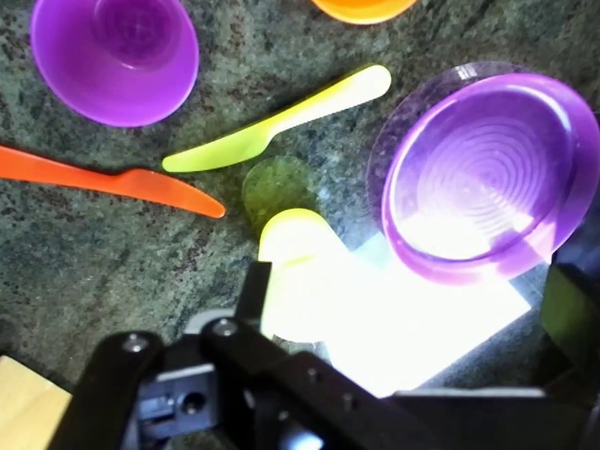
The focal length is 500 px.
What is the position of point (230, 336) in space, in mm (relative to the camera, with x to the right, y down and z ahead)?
(-15, 25, 113)

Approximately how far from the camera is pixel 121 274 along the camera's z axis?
404mm

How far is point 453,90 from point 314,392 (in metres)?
0.34

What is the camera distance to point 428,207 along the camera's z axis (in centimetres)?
41.8

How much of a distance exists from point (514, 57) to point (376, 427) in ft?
1.19

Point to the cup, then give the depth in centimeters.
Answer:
(295, 243), 34.0 centimeters

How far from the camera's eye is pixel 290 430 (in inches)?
3.82

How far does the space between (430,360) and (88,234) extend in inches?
13.70

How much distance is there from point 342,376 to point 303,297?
0.790ft

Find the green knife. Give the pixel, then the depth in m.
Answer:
(281, 123), 0.362 m

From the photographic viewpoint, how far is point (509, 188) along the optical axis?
0.42m

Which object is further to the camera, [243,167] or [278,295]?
[243,167]

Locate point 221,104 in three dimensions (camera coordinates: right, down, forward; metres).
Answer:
(-0.055, -0.084, 0.352)

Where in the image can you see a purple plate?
(490, 171)

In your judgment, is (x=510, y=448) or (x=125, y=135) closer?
(x=510, y=448)

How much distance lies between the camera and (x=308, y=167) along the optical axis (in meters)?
0.39

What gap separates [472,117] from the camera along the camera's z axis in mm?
384

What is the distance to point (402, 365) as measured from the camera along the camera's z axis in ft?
1.68

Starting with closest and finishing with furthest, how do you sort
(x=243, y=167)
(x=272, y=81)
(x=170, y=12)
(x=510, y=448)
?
(x=510, y=448)
(x=170, y=12)
(x=272, y=81)
(x=243, y=167)

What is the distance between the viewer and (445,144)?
1.283 ft
